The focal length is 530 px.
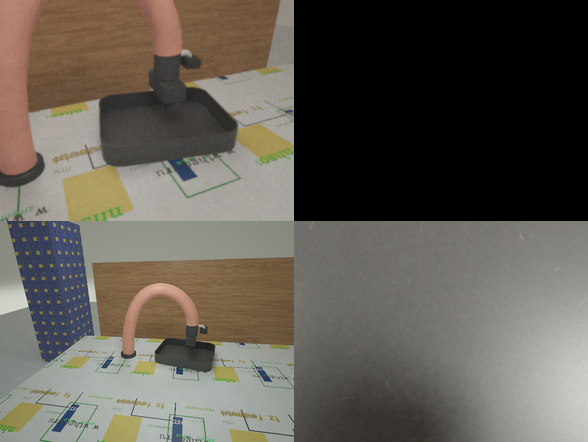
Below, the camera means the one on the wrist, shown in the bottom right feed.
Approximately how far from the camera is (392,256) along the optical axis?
135 mm

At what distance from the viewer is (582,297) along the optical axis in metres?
0.143

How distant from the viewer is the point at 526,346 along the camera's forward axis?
14.2 cm

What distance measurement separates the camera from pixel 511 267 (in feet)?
0.459
